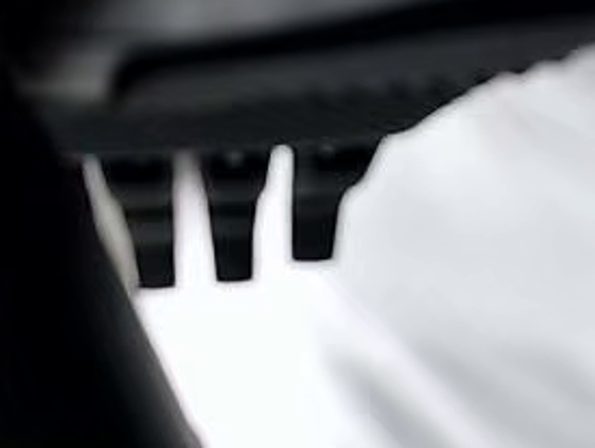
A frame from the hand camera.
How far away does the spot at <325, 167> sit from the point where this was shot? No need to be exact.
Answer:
Around 13 centimetres.
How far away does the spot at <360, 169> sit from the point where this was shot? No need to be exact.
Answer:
Around 14 centimetres.
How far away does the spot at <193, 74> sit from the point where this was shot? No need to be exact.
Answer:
Around 6 centimetres.
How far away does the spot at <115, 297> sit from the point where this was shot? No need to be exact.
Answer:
Around 6 centimetres.
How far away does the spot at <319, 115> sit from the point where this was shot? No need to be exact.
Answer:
Around 8 centimetres.
